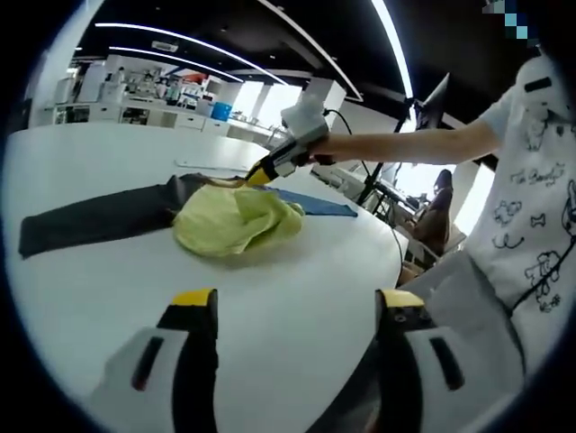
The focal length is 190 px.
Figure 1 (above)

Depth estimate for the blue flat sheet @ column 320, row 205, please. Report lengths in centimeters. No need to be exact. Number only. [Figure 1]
64
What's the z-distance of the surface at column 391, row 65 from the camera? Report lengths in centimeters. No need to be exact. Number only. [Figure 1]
242
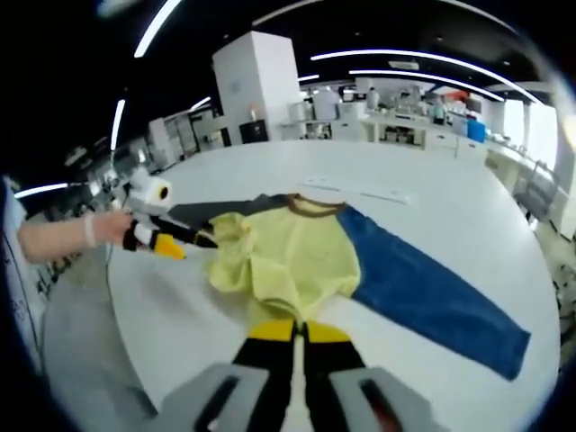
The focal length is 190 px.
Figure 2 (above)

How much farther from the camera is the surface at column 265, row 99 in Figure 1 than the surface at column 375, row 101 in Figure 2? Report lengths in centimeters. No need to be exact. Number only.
159
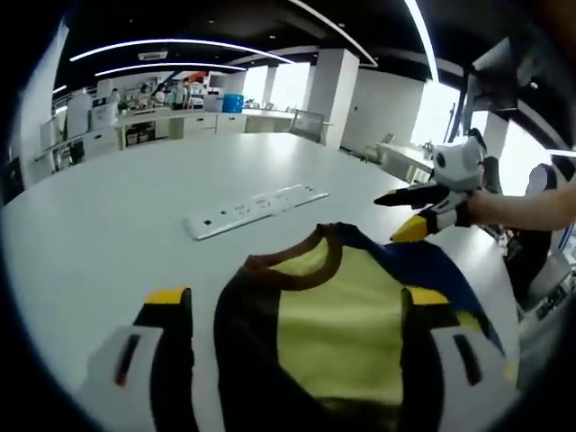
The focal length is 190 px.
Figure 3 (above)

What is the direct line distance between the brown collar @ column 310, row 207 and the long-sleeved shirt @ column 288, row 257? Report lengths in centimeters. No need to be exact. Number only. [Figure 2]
16
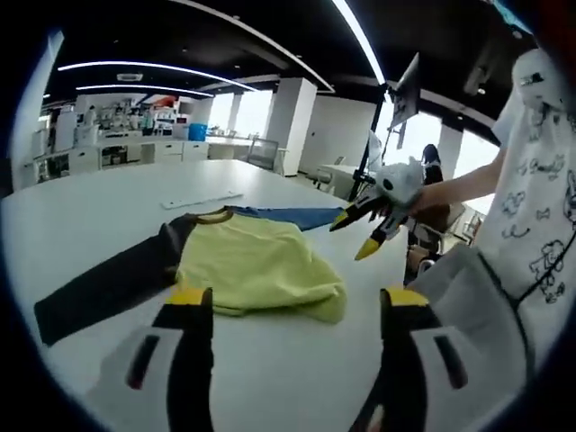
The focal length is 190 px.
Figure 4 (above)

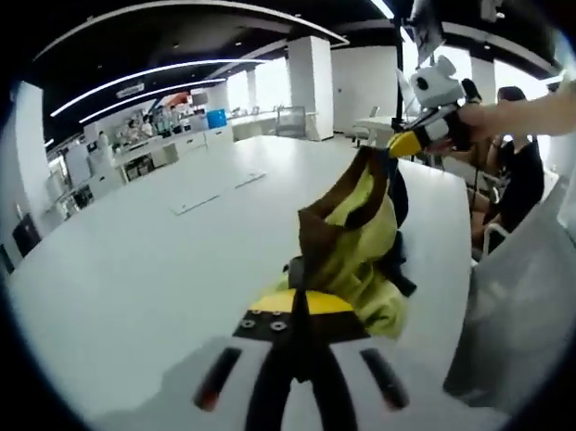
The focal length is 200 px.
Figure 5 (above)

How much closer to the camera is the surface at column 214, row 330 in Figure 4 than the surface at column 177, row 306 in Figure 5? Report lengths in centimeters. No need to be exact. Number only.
3
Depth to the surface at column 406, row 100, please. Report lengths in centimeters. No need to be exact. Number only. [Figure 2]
380
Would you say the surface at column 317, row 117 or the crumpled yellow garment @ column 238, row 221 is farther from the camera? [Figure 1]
crumpled yellow garment @ column 238, row 221
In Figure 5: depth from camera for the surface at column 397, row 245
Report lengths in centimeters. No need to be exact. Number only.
26
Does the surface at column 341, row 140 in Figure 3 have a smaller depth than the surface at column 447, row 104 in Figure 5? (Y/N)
N
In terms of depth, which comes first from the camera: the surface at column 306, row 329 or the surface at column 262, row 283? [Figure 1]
surface at column 306, row 329
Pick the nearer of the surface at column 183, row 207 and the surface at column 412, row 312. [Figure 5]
surface at column 412, row 312
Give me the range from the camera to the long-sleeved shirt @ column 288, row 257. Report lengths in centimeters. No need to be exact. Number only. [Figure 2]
30
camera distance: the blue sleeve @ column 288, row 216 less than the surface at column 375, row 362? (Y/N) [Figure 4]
N
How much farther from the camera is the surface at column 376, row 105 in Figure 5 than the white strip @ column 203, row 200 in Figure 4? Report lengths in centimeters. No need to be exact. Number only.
347
